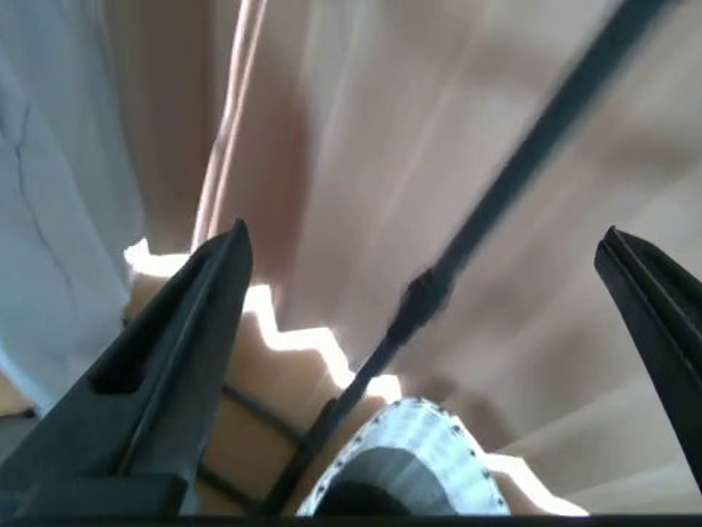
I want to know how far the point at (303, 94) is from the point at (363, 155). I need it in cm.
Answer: 11.6 centimetres
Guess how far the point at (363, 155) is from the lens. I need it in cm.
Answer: 68.7 centimetres
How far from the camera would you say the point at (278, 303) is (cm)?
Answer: 114.3 centimetres
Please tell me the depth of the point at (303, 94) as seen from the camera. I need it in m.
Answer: 0.649 metres
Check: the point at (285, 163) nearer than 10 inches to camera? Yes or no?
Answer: No
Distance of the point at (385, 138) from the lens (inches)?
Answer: 25.4 inches
